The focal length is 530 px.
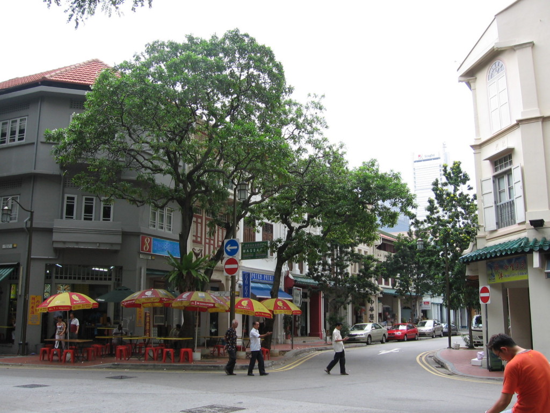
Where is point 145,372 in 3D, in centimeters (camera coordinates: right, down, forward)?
(-399, 510, 1623)

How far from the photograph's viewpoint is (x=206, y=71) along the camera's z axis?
19.0m

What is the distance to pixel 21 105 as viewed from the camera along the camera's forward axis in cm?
2453

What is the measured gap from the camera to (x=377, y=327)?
123 ft

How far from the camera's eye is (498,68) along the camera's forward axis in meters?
18.0

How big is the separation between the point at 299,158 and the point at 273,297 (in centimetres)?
663

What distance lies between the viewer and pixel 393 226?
80.7 ft

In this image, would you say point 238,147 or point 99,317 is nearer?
point 238,147

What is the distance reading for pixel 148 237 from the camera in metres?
24.6

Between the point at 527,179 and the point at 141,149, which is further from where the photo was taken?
the point at 141,149

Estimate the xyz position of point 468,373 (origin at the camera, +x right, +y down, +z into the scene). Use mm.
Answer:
(6221, 5373, 17000)

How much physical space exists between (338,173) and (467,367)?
9.33 m

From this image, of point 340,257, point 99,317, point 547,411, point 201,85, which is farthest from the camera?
point 340,257

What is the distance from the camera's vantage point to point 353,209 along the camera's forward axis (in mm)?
22297

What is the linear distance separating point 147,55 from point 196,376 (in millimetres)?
11893

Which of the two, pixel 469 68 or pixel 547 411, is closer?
pixel 547 411

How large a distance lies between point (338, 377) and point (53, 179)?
607 inches

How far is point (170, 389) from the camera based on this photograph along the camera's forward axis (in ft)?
39.7

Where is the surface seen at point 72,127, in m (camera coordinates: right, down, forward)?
(-7.44, -2.91, 19.41)

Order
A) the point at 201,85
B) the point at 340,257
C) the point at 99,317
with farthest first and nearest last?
the point at 340,257, the point at 99,317, the point at 201,85

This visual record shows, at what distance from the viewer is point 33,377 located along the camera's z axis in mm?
14219

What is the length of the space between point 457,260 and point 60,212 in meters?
21.3

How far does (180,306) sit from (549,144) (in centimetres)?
1308
